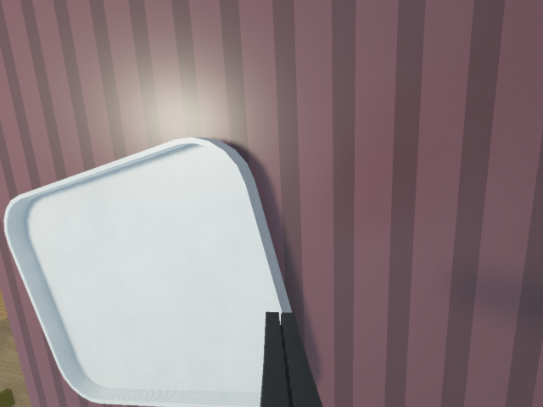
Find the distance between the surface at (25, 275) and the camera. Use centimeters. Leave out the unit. 33.4
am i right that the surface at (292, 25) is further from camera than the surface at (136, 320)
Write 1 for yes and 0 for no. 0
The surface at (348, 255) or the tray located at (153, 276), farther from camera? tray located at (153, 276)
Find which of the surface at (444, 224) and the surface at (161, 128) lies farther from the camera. surface at (161, 128)
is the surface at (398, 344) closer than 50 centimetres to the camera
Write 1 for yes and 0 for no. 1
